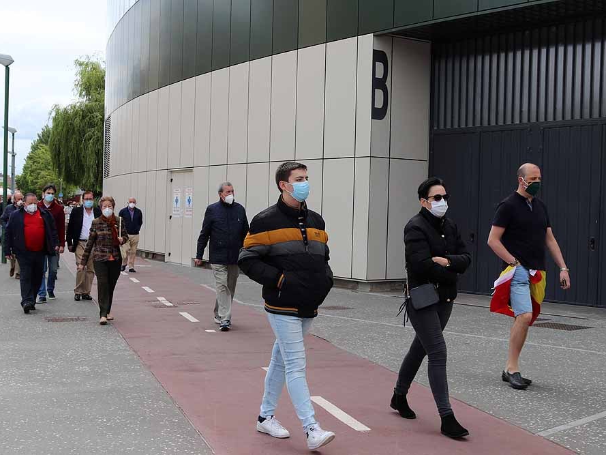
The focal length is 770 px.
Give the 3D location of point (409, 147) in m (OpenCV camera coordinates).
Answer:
(2.06, -1.56, 14.90)

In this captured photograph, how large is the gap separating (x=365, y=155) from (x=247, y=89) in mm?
4852

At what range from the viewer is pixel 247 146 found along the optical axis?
18081 millimetres

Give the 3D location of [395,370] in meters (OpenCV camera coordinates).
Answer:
(0.89, 1.38, 7.40)

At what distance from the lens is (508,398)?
249 inches

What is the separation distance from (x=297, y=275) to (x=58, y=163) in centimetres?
4056

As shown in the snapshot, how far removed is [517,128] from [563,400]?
7960mm

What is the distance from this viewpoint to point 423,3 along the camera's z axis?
13436 millimetres

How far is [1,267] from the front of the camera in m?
19.8

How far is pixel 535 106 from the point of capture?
13.2 meters

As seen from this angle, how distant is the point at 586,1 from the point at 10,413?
9986mm

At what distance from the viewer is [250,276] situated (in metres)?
4.87

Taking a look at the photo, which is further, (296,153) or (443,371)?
(296,153)

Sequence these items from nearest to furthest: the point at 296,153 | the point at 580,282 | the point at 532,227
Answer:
the point at 532,227, the point at 580,282, the point at 296,153

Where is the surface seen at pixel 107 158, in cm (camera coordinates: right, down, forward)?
(-873, -307, 3410)

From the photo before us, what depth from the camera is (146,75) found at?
2482 centimetres

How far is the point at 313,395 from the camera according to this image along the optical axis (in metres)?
6.36

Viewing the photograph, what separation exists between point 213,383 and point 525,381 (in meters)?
2.72

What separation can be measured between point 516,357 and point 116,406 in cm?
343

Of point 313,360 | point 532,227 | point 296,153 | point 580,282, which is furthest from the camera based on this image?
point 296,153

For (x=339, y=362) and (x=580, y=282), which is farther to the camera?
(x=580, y=282)

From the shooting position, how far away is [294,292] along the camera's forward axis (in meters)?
4.89
